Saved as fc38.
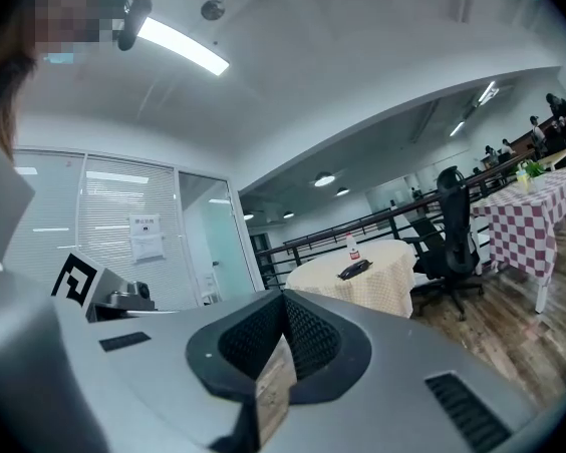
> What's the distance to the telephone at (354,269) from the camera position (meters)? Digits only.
0.79
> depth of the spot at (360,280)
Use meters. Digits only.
0.73
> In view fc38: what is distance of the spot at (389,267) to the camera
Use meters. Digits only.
0.73
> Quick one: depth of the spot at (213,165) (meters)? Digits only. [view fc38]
2.33
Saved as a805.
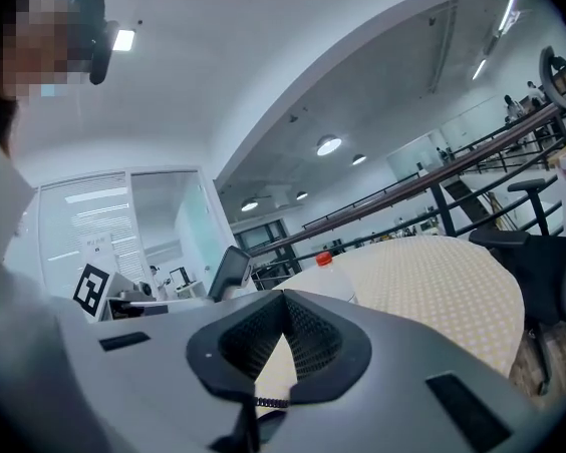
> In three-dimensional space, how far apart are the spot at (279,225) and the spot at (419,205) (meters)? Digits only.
5.35
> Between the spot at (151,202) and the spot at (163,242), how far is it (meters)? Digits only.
0.50
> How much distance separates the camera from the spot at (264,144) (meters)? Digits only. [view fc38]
2.38
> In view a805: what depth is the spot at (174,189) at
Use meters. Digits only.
1.73
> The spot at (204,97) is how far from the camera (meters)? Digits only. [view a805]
1.74
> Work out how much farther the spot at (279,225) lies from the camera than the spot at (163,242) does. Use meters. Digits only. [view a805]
4.30
